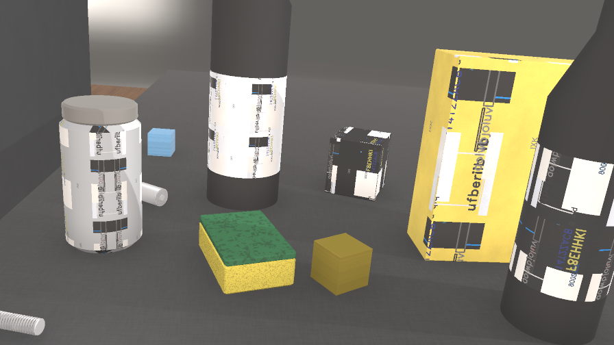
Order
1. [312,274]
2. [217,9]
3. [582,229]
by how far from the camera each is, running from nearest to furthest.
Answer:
1. [582,229]
2. [312,274]
3. [217,9]

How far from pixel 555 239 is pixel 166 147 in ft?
1.847

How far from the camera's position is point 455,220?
532 millimetres

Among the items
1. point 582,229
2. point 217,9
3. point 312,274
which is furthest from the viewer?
point 217,9

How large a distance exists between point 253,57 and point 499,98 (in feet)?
0.832

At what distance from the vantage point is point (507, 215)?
1.758ft

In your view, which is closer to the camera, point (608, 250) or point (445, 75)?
point (608, 250)

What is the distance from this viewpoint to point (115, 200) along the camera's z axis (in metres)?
0.484

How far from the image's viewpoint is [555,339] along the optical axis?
42.2 cm

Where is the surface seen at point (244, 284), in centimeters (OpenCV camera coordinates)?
(-5.3, 9.5, 45.2)

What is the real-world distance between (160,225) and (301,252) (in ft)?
0.507

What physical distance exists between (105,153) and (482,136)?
1.126ft

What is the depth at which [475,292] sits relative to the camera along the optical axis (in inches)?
19.28

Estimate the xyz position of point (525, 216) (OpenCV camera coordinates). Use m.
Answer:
(0.175, 0.035, 0.429)

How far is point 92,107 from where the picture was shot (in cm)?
46.0

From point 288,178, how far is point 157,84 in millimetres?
749

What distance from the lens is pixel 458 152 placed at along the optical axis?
50.9 cm

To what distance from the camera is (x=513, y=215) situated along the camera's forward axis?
1.760ft

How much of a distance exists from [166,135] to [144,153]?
0.154 ft

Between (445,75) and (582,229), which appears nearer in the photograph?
(582,229)

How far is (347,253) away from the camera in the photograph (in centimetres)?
46.0

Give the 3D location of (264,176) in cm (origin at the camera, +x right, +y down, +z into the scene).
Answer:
(-5.0, 0.5, 62.4)
